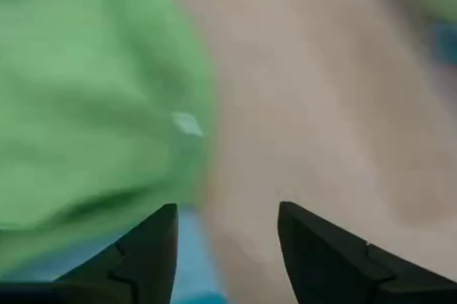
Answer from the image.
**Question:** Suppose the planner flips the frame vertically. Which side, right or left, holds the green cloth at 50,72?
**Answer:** left

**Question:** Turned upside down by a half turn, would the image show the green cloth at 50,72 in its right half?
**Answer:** yes

